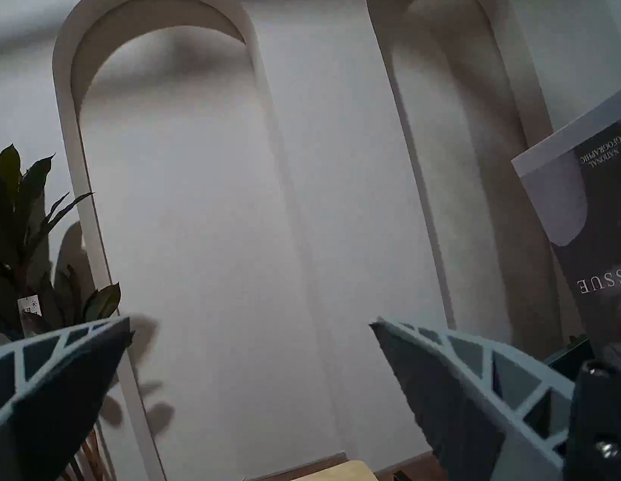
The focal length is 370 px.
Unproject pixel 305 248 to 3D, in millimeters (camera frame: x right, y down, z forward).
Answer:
(-13, 36, 1472)

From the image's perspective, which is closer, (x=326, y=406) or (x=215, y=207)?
(x=215, y=207)

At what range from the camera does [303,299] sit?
1596 millimetres

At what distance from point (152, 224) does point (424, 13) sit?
65.38 inches

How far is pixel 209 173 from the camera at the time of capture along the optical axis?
4.909 ft

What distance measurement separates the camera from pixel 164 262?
1466 millimetres

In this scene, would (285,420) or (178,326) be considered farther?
(285,420)

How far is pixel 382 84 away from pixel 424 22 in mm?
585

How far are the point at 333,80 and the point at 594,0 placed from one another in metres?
1.799

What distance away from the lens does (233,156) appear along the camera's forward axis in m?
1.517

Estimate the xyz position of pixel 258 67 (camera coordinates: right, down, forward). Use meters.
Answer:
(-0.205, -0.719, 1.462)

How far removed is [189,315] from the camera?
58.93 inches

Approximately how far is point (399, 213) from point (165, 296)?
1015mm

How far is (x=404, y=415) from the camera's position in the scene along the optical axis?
5.015ft

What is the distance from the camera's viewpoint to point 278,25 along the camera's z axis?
4.528 feet

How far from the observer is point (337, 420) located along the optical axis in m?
1.590

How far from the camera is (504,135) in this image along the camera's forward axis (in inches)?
72.56

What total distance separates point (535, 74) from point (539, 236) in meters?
0.797

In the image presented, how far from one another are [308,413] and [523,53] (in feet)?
6.454

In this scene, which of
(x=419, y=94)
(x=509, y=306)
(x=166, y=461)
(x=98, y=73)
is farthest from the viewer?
(x=509, y=306)

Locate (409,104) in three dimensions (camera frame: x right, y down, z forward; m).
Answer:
(0.476, -0.633, 1.722)

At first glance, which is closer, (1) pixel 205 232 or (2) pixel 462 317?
(1) pixel 205 232

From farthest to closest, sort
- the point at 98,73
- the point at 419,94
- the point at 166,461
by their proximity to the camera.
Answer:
the point at 419,94
the point at 166,461
the point at 98,73
